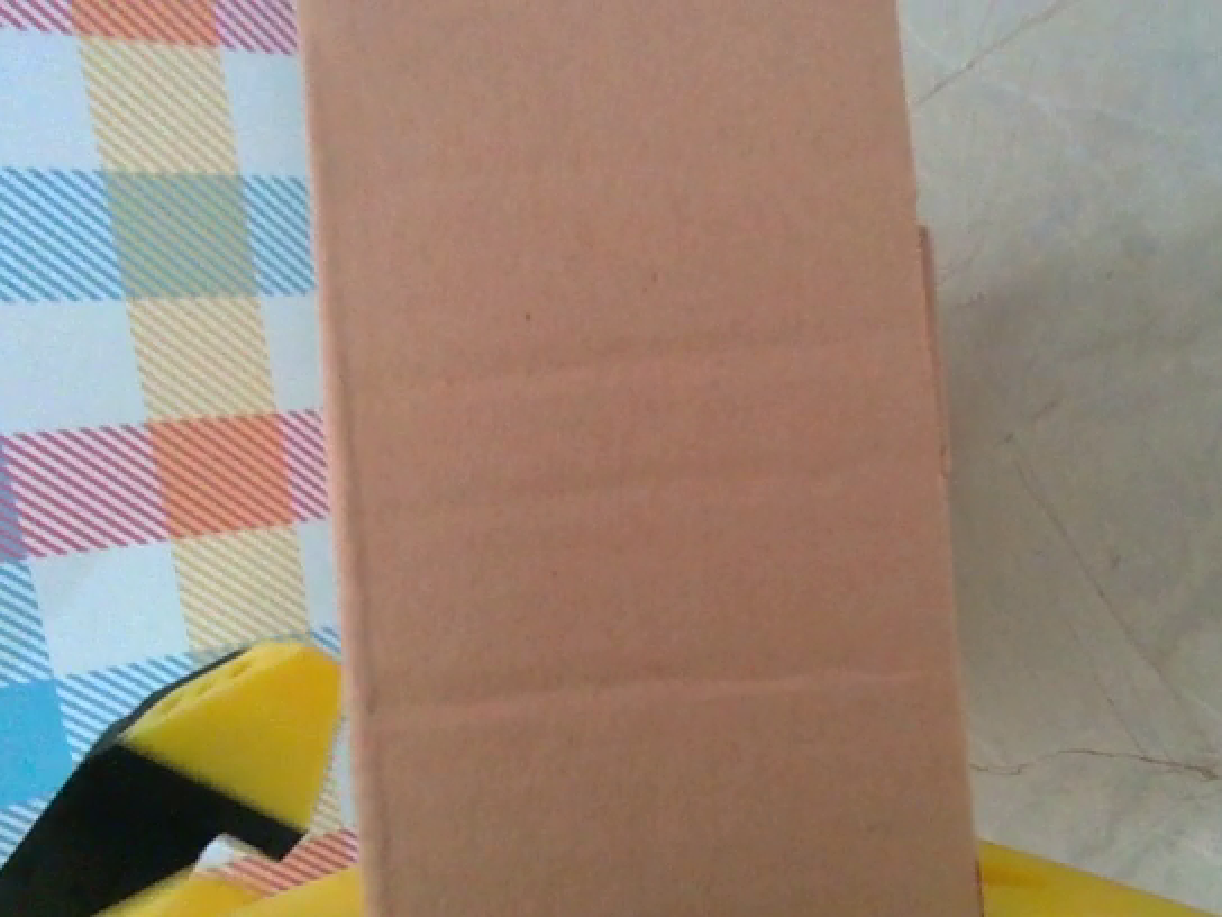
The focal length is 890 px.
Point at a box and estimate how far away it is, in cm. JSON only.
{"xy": [645, 495], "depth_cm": 5.8}
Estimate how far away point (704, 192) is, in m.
0.06
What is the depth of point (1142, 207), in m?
0.12
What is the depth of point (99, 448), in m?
0.63
